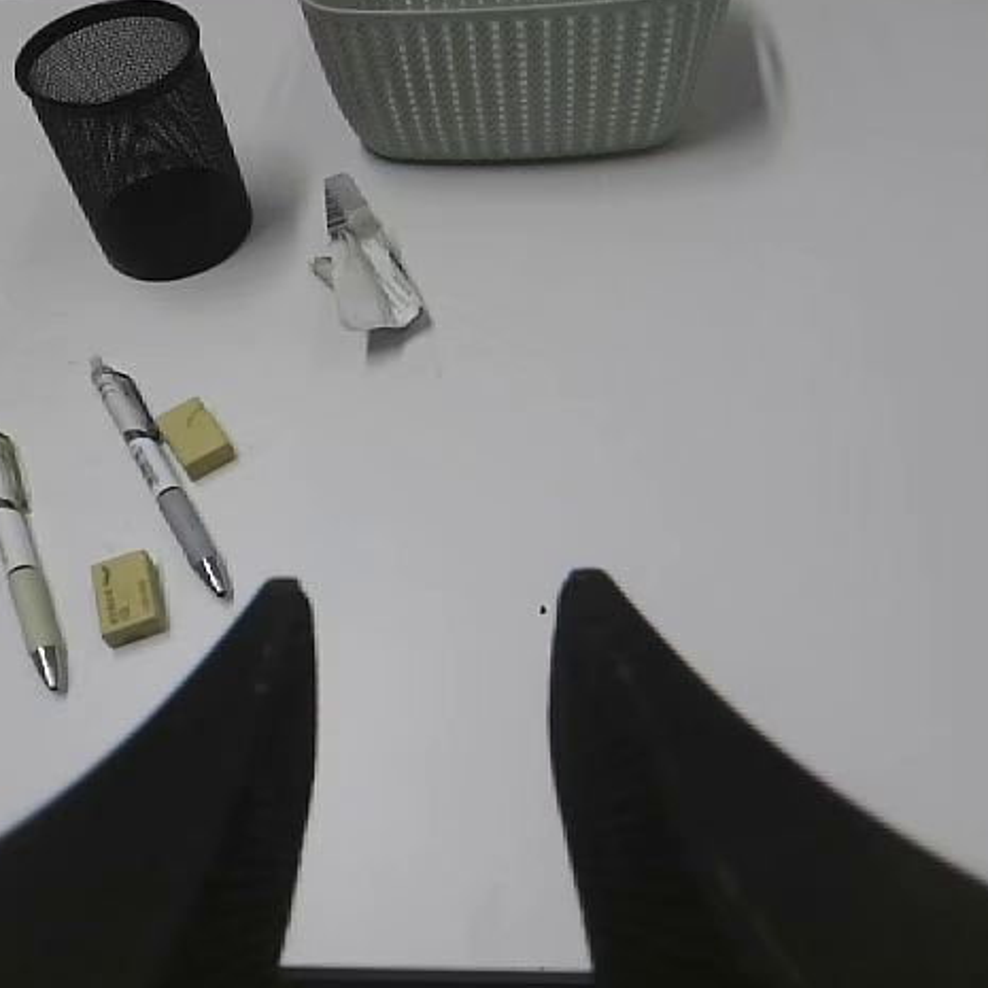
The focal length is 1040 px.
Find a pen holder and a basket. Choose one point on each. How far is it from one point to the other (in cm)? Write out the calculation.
Pen holder: pixel (113, 77), depth ≈ 47.2 cm
Basket: pixel (449, 64), depth ≈ 47.3 cm
Gap across the image ≈ 15.1 cm
Depth gap = 47.3 - 47.2 = 0.1 cm
Distance = √(gap across the image² + depth gap²) = √(15.1² + 0.1²) = 15.1 cm
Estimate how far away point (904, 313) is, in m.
0.428
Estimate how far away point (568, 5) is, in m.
0.449
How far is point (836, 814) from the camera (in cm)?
7.4
